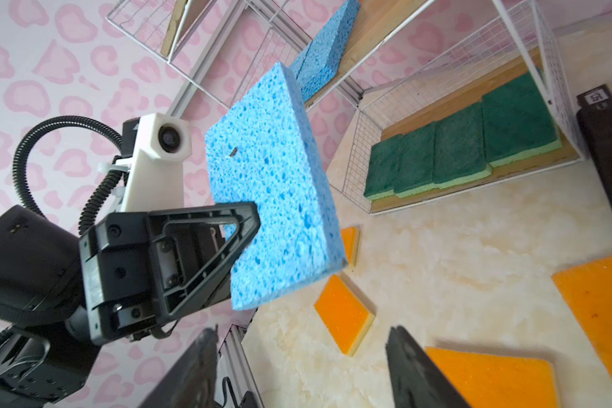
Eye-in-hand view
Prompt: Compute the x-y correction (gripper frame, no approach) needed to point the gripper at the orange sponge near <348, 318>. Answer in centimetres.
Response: 7.8 centimetres to the right, 28.4 centimetres down.

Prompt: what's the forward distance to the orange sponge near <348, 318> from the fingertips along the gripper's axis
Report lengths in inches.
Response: 9.4 inches.

